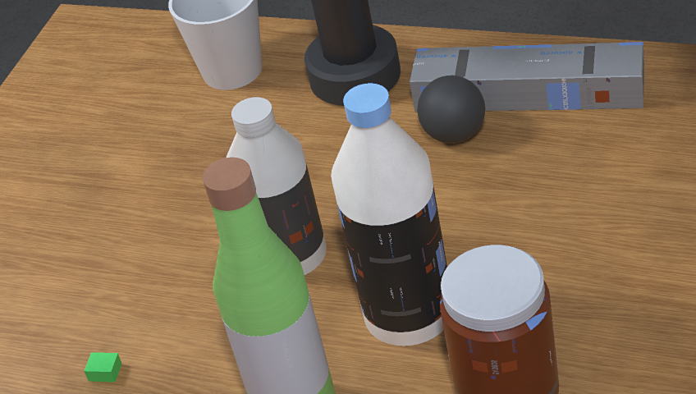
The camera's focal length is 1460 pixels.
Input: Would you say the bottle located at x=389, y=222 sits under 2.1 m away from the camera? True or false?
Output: True.
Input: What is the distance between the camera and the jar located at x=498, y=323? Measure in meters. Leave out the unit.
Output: 0.929
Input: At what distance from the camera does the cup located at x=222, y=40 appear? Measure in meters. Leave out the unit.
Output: 1.287
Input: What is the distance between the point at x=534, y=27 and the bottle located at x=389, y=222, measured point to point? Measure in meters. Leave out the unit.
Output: 1.799
